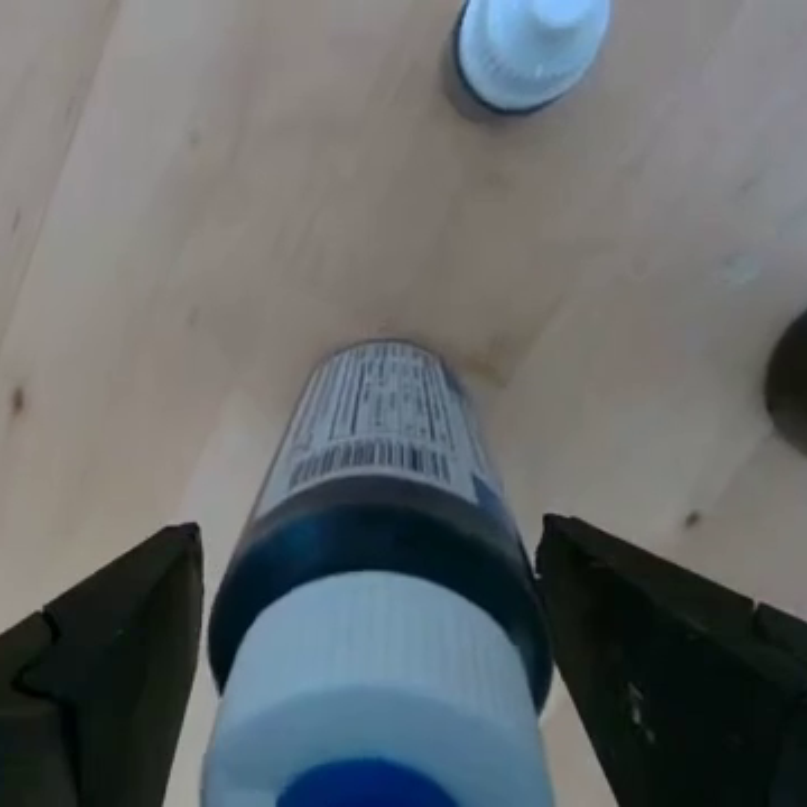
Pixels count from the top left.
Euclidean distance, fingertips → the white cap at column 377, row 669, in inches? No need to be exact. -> About 2 inches straight-line.
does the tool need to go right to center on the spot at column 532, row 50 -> Yep.
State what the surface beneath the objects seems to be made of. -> It seems to be made of wood.
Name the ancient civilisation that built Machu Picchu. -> Machu Picchu was built by the Inca.
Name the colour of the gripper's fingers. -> Black
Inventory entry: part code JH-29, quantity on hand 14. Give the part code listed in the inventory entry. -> JH-29
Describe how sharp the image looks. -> The image is rather soft and blurry, so the fine print on the label can't be read.
